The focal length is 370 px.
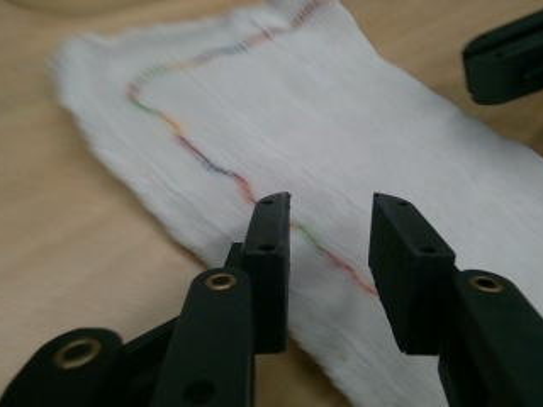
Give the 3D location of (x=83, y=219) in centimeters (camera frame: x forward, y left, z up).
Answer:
(12.7, 6.2, -0.5)

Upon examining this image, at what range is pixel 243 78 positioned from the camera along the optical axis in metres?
0.183

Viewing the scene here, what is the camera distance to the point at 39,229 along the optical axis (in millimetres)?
123

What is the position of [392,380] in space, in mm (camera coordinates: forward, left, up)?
(108, -37, -53)

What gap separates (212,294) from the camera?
0.213 ft

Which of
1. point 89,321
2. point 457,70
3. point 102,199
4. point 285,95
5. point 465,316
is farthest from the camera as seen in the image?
point 457,70

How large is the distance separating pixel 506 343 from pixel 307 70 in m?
0.169

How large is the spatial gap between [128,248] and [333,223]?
7.2 centimetres

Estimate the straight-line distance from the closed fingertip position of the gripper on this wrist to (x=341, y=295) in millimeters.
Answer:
27

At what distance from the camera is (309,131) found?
16.7 cm

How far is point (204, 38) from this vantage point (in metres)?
0.199

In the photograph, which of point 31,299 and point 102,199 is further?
point 102,199

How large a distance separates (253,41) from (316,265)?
137mm

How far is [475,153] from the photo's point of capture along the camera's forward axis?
175 mm

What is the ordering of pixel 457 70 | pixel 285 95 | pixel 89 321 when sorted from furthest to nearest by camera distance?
pixel 457 70 → pixel 285 95 → pixel 89 321

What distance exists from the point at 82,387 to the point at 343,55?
20.3 centimetres

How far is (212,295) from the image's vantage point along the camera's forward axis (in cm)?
6.4

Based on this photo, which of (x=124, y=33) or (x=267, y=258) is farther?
(x=124, y=33)

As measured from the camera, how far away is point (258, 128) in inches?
6.44

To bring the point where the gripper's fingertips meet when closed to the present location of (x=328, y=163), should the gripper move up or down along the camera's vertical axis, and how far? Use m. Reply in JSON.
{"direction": "up", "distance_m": 0.025}

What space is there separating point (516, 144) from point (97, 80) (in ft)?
0.680

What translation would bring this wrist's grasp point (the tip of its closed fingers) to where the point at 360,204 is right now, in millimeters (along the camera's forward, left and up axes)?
(35, -19, 7)

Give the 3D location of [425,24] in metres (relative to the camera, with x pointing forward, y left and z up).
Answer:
(0.245, -0.105, 0.123)

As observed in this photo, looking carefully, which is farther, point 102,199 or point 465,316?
point 102,199

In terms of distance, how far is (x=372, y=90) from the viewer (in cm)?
19.2

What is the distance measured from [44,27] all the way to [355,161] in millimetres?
164

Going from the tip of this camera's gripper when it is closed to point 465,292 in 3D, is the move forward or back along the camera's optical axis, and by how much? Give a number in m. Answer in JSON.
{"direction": "back", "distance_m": 0.048}
